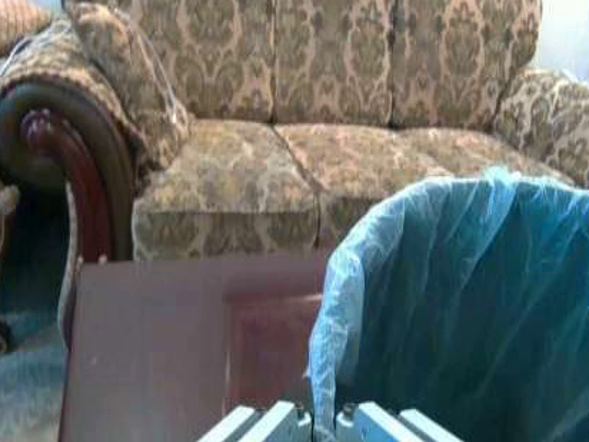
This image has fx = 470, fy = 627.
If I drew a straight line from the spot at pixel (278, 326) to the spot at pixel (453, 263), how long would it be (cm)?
47.7 centimetres
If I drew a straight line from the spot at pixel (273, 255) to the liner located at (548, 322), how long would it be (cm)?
67.0 centimetres
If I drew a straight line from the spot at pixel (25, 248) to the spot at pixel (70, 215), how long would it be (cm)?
18.8 centimetres
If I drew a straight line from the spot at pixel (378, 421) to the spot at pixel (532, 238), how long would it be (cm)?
15.6 centimetres
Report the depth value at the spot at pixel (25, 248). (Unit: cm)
127.8 centimetres
